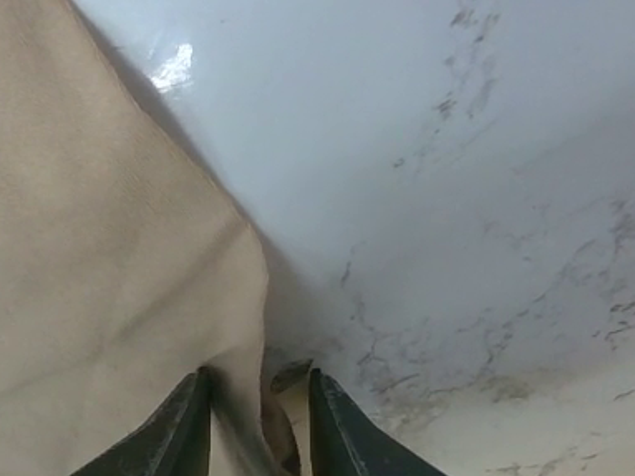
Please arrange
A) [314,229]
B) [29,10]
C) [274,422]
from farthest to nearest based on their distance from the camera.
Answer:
[274,422] > [314,229] > [29,10]

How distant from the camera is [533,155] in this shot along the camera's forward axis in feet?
0.389

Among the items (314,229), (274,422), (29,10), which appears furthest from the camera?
(274,422)

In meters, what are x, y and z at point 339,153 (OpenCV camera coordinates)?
(0.004, -0.015, 0.119)

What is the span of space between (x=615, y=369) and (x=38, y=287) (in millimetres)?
126

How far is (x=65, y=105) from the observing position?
0.375ft

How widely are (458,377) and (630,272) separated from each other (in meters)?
0.041

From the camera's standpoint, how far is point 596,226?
0.126 m

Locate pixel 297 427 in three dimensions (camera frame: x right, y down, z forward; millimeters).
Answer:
(-5, 46, 155)

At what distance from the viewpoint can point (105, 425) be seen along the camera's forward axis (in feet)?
0.510

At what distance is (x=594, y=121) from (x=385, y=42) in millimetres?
38

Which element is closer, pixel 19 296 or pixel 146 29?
pixel 146 29

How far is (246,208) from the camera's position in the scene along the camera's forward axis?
0.410 feet

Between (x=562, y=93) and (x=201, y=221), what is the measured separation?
6.8 cm

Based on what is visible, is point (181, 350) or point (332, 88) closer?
point (332, 88)

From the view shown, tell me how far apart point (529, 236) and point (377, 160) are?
0.110ft

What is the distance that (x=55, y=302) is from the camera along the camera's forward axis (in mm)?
136

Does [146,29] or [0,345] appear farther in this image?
[0,345]

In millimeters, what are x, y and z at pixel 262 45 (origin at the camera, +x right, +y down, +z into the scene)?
(-9, -31, 109)

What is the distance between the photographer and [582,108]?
0.374 ft

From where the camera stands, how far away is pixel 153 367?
146 millimetres

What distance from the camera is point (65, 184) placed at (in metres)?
0.122

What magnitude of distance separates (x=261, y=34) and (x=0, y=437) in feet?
0.399
